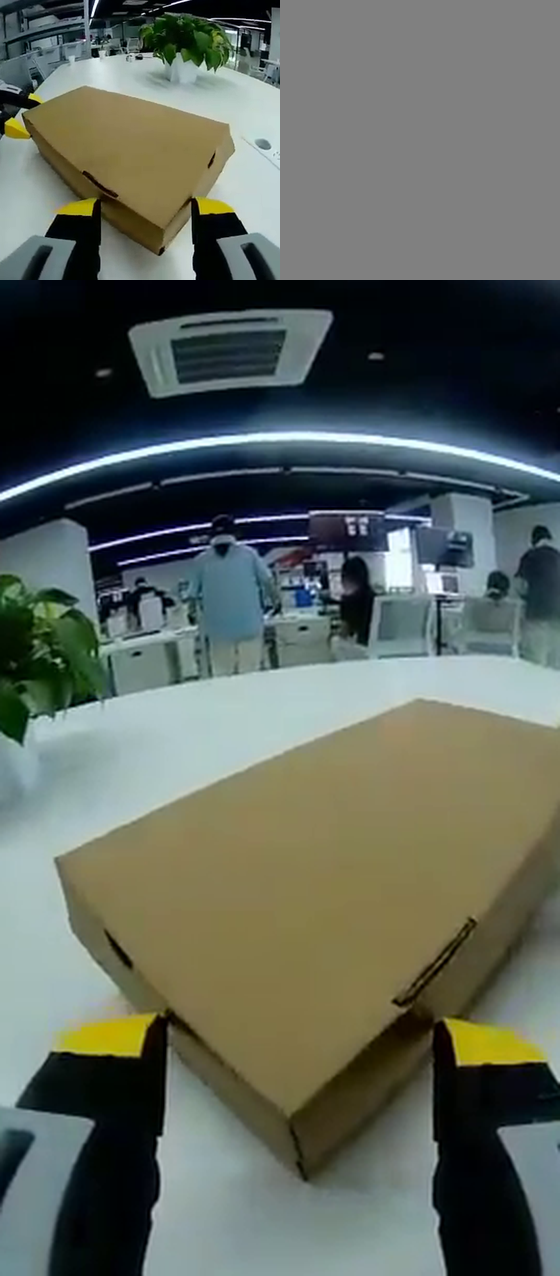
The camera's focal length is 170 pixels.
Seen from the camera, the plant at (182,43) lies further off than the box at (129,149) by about 350 millimetres.
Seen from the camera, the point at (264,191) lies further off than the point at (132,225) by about 74 millimetres.
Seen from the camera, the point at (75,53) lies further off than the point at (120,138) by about 1823 millimetres.
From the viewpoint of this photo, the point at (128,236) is 161 millimetres away.
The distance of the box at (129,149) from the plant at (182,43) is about 518 millimetres.
